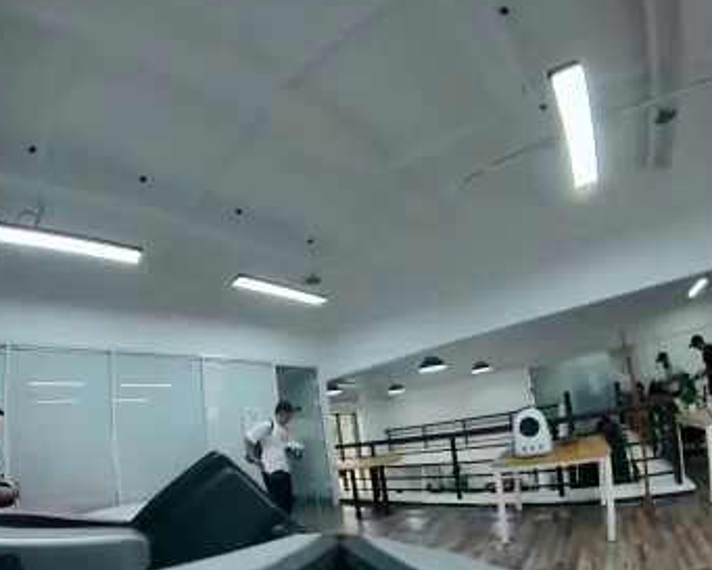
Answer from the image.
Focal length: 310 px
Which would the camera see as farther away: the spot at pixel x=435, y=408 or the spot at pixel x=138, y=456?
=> spot at pixel x=435, y=408
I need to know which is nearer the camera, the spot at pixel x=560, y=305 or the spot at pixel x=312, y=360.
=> spot at pixel x=560, y=305
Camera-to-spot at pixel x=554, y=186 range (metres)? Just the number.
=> 3.53
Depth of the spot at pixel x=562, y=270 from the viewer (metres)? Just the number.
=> 3.31
